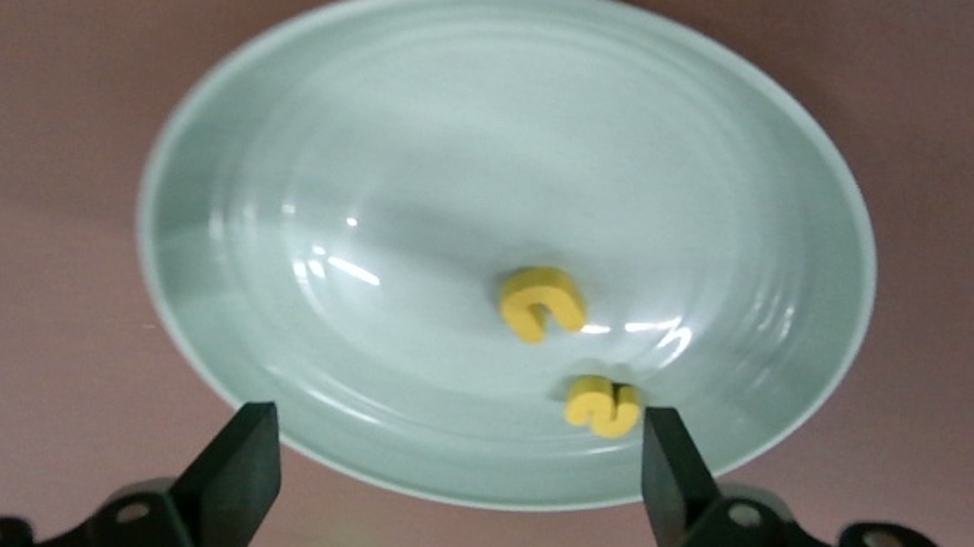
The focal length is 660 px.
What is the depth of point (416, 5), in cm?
14.0
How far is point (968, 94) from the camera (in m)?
0.160
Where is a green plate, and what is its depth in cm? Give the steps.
Location: (474, 113)
Opposite edges: (139, 216), (875, 277)
Apparent span = √((875 - 139)² + (277 - 216)²) = 739 px
True span ≈ 18.6 cm
Distance from the camera = focal length · true span / apparent span = 660 · 18.6 / 739 = 16.6 cm
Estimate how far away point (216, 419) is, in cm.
27.6
